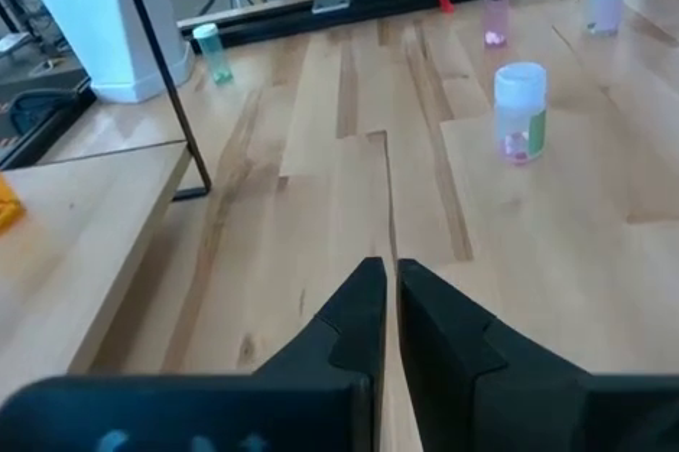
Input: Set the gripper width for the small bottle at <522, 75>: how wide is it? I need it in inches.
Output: 1.2 in
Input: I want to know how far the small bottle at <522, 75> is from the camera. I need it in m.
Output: 0.296 m
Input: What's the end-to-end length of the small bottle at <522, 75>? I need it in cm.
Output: 6.8 cm
